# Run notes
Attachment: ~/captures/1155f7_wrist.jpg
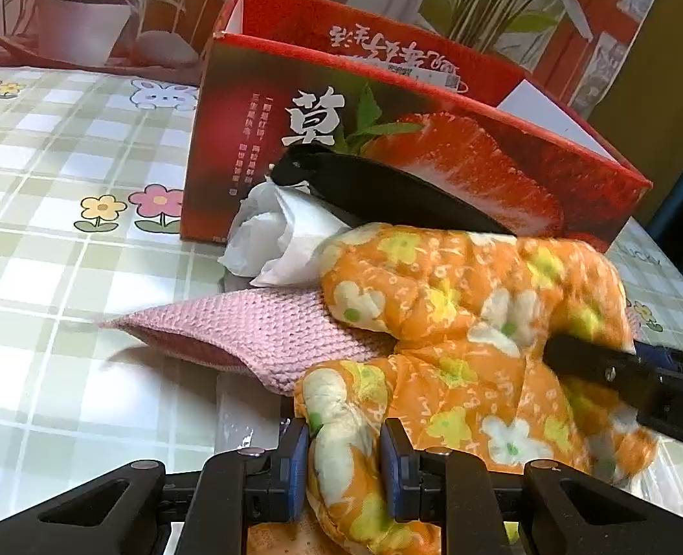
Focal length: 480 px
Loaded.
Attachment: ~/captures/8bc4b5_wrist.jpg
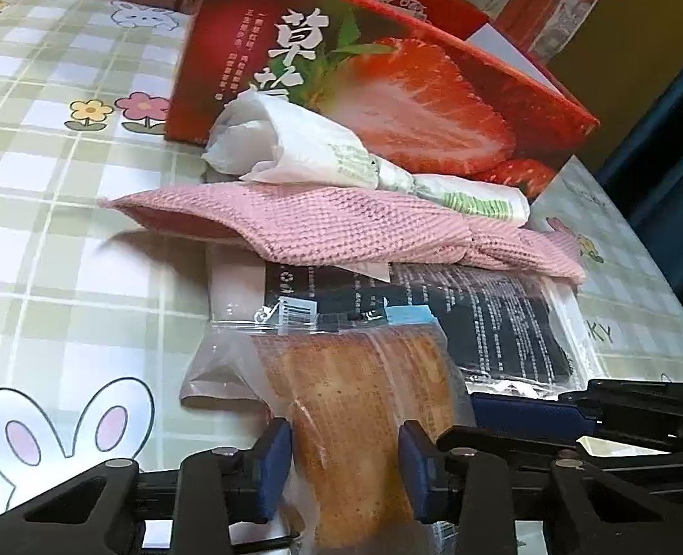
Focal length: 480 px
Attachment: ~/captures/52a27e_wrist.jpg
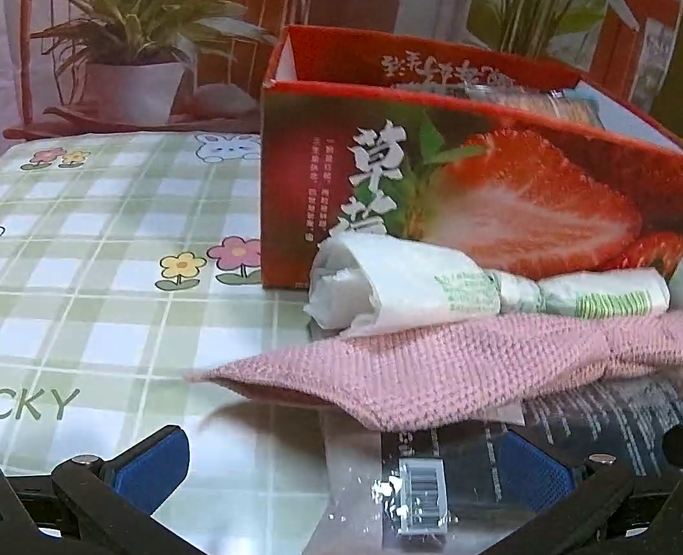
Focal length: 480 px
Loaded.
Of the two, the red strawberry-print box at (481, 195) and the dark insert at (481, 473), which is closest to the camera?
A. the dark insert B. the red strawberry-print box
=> A
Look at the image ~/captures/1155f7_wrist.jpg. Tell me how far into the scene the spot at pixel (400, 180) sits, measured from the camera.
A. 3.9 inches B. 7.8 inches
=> B
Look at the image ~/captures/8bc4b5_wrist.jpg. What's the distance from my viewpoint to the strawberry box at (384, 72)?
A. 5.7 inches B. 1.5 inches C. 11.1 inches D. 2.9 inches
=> C
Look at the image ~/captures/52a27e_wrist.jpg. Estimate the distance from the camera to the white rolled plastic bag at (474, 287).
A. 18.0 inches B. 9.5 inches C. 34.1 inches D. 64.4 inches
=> B
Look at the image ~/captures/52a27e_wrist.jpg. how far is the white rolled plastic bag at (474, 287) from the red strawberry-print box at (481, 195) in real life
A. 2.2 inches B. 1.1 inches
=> A
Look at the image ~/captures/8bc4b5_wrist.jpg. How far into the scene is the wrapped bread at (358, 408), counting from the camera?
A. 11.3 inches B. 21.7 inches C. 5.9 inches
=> C
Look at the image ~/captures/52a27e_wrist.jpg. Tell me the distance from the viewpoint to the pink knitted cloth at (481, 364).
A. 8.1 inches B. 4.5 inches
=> A
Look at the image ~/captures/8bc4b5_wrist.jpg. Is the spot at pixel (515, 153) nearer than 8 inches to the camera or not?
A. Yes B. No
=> B
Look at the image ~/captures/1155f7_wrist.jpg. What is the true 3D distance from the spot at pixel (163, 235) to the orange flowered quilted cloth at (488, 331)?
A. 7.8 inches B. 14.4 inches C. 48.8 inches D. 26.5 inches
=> A
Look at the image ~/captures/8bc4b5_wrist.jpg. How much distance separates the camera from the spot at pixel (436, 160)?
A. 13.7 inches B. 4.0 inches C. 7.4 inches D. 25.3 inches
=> A
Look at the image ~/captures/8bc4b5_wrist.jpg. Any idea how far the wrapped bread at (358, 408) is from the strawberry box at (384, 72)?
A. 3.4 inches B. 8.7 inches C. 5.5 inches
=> B
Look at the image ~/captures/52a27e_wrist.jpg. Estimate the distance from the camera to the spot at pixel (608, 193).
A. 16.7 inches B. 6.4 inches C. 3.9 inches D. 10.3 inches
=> D
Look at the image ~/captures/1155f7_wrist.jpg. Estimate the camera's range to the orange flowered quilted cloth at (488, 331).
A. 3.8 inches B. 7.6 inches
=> B
